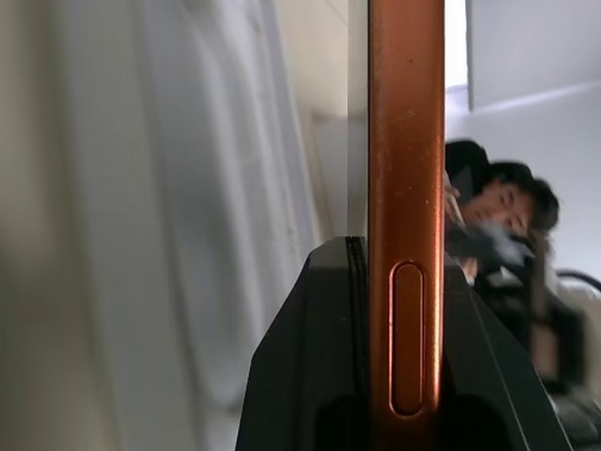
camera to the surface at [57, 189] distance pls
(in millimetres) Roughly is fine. 101mm
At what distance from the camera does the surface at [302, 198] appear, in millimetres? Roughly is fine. 237mm
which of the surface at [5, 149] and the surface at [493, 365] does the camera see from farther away the surface at [5, 149]
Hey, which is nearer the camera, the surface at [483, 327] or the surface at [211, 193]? the surface at [483, 327]
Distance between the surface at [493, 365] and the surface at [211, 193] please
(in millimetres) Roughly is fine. 117mm
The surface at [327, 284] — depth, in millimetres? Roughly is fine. 74mm
